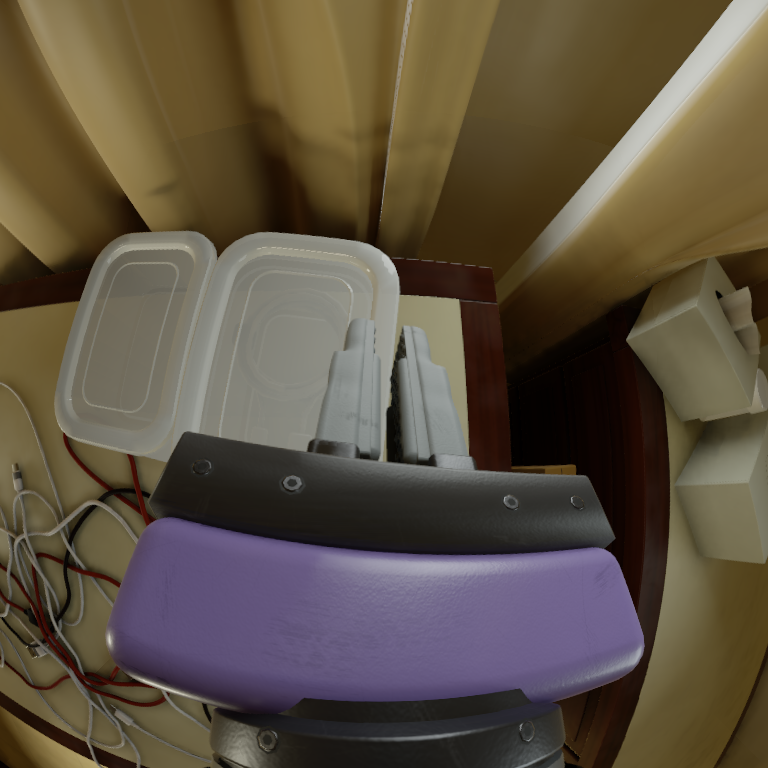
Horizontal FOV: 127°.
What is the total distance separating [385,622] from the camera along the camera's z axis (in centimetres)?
4.2

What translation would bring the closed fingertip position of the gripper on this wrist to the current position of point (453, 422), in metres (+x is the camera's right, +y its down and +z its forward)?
(0.020, 0.026, -0.055)

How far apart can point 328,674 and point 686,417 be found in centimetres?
38.1

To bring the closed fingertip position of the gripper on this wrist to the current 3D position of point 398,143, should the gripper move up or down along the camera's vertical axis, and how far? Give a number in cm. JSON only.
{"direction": "up", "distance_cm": 14.4}

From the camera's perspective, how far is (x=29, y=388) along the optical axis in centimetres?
18.7

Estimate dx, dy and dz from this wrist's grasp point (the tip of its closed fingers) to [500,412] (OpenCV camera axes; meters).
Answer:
(0.083, 0.035, 0.084)

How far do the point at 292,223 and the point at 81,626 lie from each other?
46.5cm

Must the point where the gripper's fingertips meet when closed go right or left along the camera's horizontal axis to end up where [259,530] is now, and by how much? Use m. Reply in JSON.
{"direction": "left", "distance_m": 0.020}

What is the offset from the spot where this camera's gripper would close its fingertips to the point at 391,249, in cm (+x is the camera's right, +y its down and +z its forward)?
(0.8, -11.9, 17.5)

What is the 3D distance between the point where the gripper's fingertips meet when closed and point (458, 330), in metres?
0.111

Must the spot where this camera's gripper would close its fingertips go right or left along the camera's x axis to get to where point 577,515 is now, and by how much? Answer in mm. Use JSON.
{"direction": "right", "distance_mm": 42}

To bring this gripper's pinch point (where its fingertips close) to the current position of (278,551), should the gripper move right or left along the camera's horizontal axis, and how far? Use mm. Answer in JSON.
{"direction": "left", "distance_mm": 16}

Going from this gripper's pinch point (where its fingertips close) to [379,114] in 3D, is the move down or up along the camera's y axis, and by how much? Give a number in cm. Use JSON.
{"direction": "up", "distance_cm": 16.3}

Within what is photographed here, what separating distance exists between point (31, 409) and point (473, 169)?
581 mm

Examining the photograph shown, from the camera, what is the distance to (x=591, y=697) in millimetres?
231

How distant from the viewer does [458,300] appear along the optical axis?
0.252 metres

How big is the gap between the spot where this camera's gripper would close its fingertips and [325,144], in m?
0.173

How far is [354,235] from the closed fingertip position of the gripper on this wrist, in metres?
0.199

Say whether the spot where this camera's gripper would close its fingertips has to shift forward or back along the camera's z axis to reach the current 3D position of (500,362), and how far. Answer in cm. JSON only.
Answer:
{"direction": "forward", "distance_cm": 9.3}

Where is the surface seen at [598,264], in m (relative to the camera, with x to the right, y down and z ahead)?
(0.190, -0.106, 0.255)
